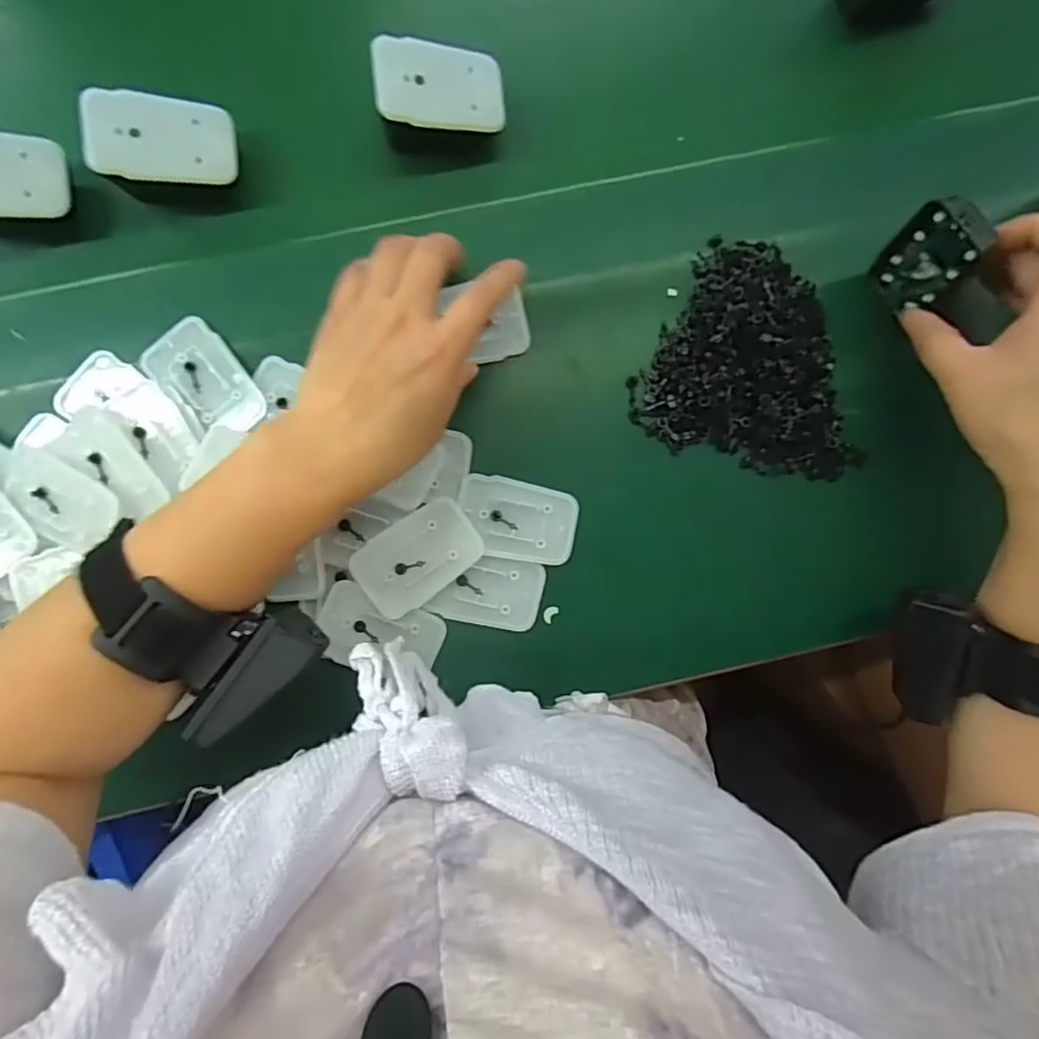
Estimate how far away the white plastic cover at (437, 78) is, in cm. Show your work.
Opposite edges: (372, 77), (503, 88)
Real span ≈ 6.9 cm
Apparent span = sqrt((503 - 372)^2 + (88 - 77)^2) = 131 px
Focal length ≈ 610 px
Depth = focal length * real span / apparent span = 610 * 6.9 / 131 = 32.1 cm
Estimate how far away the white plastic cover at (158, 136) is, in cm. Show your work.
Opposite edges: (80, 132), (237, 140)
Real span ≈ 8.2 cm
Apparent span = sqrt((237 - 80)^2 + (140 - 132)^2) = 157 px
Depth = focal length * real span / apparent span = 610 * 8.2 / 157 = 31.9 cm
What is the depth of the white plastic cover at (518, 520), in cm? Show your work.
Opposite edges: (458, 501), (577, 525)
Real span ≈ 7.1 cm
Apparent span = sqrt((577 - 458)^2 + (525 - 501)^2) = 121 px
Depth = focal length * real span / apparent span = 610 * 7.1 / 121 = 35.8 cm
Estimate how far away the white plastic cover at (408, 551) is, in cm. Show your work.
Opposite edges: (366, 595), (468, 518)
Real span ≈ 7.3 cm
Apparent span = sqrt((468 - 366)^2 + (595 - 518)^2) = 128 px
Depth = focal length * real span / apparent span = 610 * 7.3 / 128 = 34.8 cm
